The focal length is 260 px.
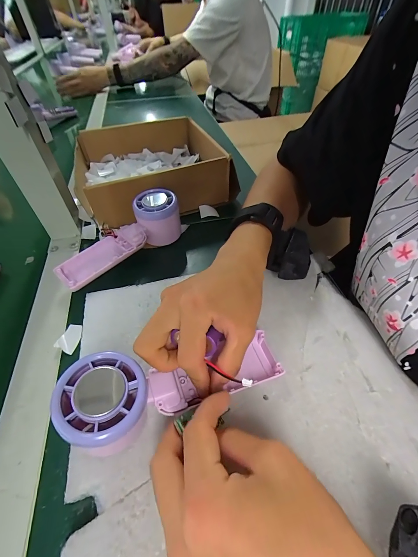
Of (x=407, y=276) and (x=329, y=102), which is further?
(x=329, y=102)

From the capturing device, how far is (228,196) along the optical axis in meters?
0.396

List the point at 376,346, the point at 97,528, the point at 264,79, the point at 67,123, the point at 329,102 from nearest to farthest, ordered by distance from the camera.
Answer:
1. the point at 97,528
2. the point at 376,346
3. the point at 329,102
4. the point at 67,123
5. the point at 264,79

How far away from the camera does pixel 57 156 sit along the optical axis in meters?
0.726

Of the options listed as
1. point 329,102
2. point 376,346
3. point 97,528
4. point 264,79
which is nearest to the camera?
point 97,528

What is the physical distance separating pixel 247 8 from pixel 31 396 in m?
1.240

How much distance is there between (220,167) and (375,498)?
366 millimetres

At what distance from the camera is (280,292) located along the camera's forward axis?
28.2cm

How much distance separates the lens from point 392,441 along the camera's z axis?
185 mm

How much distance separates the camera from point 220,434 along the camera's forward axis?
0.160 metres

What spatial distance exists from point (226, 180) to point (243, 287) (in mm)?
229

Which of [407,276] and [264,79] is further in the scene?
[264,79]

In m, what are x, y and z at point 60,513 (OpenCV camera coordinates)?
(-0.099, 0.158, 0.172)

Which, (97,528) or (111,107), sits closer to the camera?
(97,528)

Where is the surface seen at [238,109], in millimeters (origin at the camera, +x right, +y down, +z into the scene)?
(129, -733, 1112)

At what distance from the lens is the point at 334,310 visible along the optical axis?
0.260m

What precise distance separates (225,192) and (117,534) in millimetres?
379

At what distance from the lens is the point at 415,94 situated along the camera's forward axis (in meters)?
0.168

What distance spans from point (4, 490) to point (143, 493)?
101 mm

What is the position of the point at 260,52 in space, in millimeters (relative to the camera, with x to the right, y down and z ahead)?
(204, -887, 1005)

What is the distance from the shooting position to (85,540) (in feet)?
0.507

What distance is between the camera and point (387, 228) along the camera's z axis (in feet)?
0.655

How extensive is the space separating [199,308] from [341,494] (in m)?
0.153
